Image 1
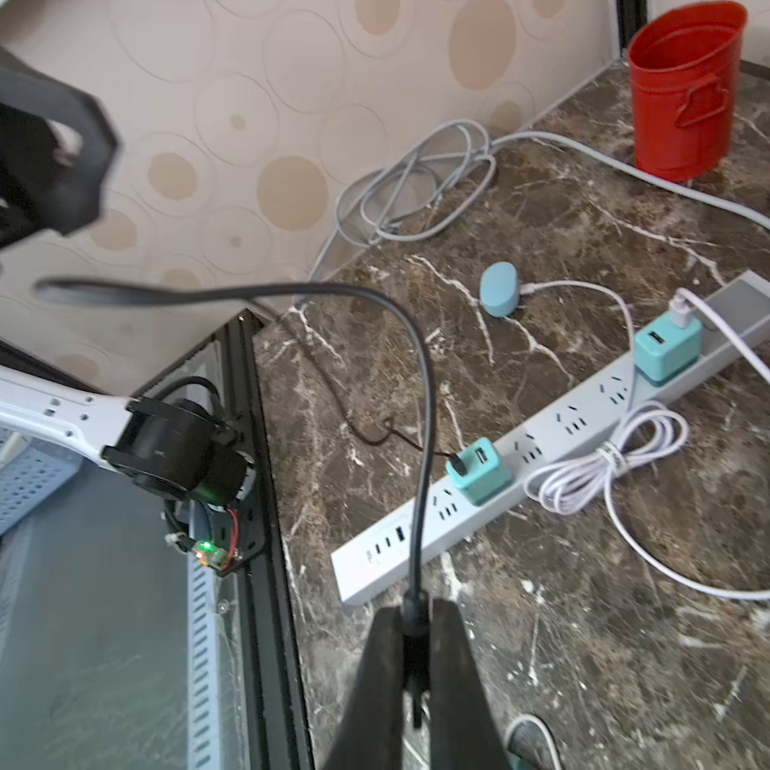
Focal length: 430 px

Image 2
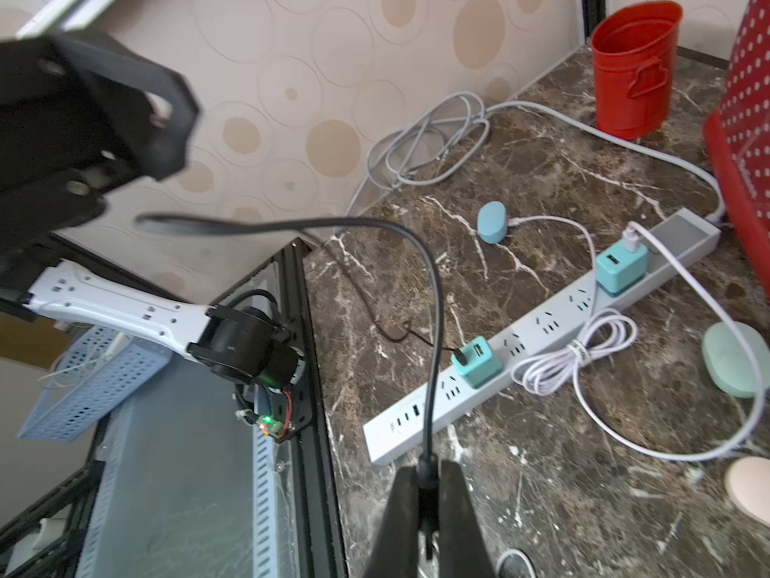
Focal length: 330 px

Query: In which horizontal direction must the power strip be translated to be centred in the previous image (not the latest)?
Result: left
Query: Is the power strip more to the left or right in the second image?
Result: right
